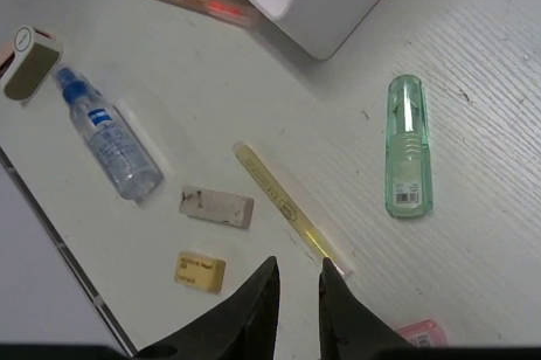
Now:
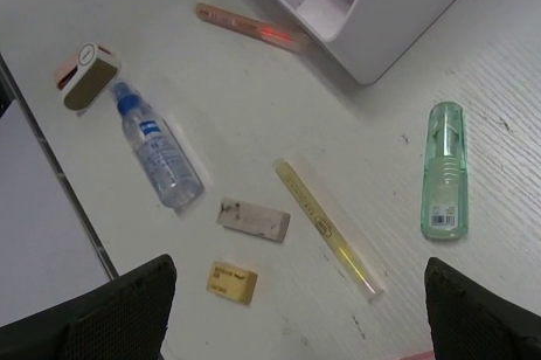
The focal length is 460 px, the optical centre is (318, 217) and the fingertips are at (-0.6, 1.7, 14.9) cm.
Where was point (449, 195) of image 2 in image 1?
[412, 172]
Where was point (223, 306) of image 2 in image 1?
[193, 296]
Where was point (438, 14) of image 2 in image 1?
out of view
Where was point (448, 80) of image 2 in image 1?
[405, 51]
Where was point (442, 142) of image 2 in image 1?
[402, 117]
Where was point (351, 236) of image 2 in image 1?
[317, 218]
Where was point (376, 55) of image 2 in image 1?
[330, 29]
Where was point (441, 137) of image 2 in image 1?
[401, 112]
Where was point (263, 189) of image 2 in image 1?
[224, 175]
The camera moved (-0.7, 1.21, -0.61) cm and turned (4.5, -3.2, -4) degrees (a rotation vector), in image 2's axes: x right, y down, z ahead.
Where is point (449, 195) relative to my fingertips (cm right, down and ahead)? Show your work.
Match in image 1: (412, 172)
Lens distortion: small
With the camera's turn undone = (412, 172) rotated by (-4.5, 3.2, 4) degrees = (440, 216)
Parallax in y = 216 − 195 = 21 px
Pixels from centre = 216 − 217 = -1 px
Depth = (focal length × move down − pixels from centre × move ahead) ÷ parallax = (460 × 1.21 − (-1) × (-0.61)) ÷ 21 = (556.6 − 0.61) ÷ 21 = 555.99 ÷ 21 = 26.5 cm
Right of the camera = (x − centre x) × depth ÷ focal length = (449 − 318) × 26.5 ÷ 460 = 7.5 cm
Down from the camera = (y − centre y) × depth ÷ focal length = (195 − 217) × 26.5 ÷ 460 = -1.3 cm
From the fingertips = (right, down, depth) − fingertips = (7.5, -1.3, 26.5) − (-0.6, 1.7, 14.9) = (8.1, -3.0, 11.6) cm
Between the fingers? no
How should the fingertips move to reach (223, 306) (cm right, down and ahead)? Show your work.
Match in image 1: (193, 296)
Lens distortion: small
With the camera's turn undone = (193, 296) rotated by (-4.5, 3.2, 4) degrees = (212, 324)
Parallax in y = 324 − 306 = 18 px
Pixels from centre = 324 − 217 = 107 px
Depth = (focal length × move down − pixels from centre × move ahead) ÷ parallax = (460 × 1.21 − 107 × (-0.61)) ÷ 18 = (556.6 − (-65.27)) ÷ 18 = 621.87 ÷ 18 = 34.5 cm
Right of the camera = (x − centre x) × depth ÷ focal length = (223 − 318) × 34.5 ÷ 460 = -7.1 cm
Down from the camera = (y − centre y) × depth ÷ focal length = (306 − 217) × 34.5 ÷ 460 = 6.7 cm
From the fingertips = (right, down, depth) − fingertips = (-7.1, 6.7, 34.5) − (-0.6, 1.7, 14.9) = (-6.5, 5.0, 19.6) cm
Between the fingers? no
